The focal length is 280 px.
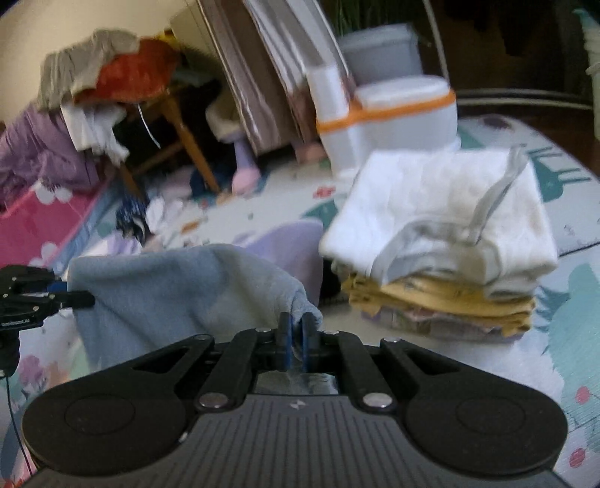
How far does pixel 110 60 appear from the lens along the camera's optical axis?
0.635 metres

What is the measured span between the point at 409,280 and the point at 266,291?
0.145 m

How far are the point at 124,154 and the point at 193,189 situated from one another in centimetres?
31.7

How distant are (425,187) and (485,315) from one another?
0.129 meters

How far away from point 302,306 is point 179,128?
35.08 inches

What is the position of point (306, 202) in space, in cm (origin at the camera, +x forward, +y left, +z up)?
(66.6, -2.5, 12.1)

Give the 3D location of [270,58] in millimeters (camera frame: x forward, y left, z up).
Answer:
(654, 72, 553)

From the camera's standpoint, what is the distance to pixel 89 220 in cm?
91.4

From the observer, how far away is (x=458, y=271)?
21.0 cm

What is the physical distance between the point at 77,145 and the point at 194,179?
50.2 centimetres

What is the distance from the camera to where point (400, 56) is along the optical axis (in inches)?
27.67

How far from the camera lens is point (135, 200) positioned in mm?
928

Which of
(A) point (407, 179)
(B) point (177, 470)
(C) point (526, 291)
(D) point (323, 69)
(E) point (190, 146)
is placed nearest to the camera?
(B) point (177, 470)

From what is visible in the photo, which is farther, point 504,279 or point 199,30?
point 199,30

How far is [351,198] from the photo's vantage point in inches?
10.26

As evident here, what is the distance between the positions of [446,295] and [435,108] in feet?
1.734

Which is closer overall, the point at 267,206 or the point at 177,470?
the point at 177,470

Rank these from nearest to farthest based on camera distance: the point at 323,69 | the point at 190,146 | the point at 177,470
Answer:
the point at 177,470
the point at 323,69
the point at 190,146

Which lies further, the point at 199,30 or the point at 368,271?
the point at 199,30

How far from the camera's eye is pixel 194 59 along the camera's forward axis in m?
0.958

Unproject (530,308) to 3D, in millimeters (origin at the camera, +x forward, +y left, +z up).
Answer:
(164, -191, -45)

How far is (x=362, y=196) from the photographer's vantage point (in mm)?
258

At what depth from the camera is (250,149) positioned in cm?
87.4
